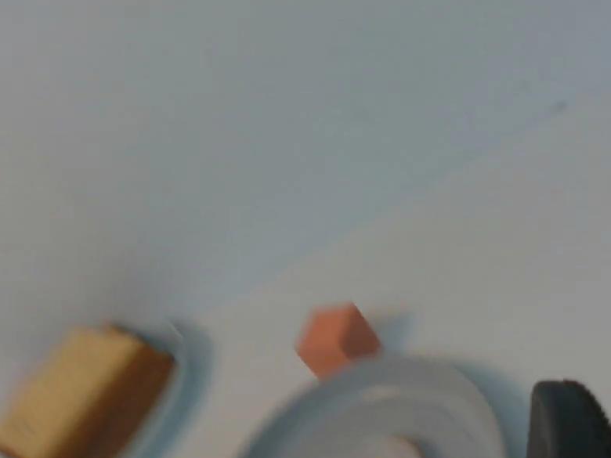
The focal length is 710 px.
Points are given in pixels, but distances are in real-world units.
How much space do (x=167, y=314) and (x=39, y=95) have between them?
22.1cm

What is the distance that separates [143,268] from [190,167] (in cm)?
11.2

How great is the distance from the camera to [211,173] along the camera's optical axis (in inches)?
23.06

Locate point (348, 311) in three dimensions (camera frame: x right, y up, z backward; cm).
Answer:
(2.9, -5.4, -46.4)

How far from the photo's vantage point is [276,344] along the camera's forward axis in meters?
0.55

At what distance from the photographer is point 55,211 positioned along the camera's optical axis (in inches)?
23.96

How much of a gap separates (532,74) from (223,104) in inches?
9.37

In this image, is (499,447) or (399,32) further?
(399,32)

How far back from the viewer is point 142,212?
1.991 ft

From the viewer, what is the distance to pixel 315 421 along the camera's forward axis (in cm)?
44.1

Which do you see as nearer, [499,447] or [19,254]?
[499,447]

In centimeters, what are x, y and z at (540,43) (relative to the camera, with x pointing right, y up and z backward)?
(17.6, 13.9, -53.1)

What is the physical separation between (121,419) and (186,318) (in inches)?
5.17

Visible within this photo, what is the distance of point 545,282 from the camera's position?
1.401 ft

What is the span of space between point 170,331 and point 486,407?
346 millimetres

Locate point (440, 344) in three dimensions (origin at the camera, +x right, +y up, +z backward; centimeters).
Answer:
(8.5, -7.3, -43.8)

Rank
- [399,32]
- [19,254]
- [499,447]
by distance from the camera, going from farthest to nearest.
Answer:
[19,254]
[399,32]
[499,447]

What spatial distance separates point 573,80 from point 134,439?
438mm

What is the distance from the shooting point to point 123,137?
0.57 meters

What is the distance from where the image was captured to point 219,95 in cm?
54.8

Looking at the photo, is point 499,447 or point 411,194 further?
point 411,194

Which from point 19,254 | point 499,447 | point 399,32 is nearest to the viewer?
point 499,447

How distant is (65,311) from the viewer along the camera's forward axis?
0.66m
